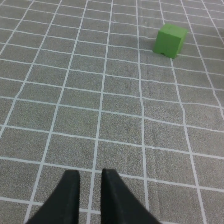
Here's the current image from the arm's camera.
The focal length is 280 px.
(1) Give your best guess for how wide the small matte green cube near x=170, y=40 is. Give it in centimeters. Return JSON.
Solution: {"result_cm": 4}
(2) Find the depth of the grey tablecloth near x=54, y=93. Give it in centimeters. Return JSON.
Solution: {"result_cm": 33}
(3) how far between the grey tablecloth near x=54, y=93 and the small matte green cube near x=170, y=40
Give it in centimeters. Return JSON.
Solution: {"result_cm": 20}
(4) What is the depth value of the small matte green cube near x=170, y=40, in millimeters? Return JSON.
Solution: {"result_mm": 409}
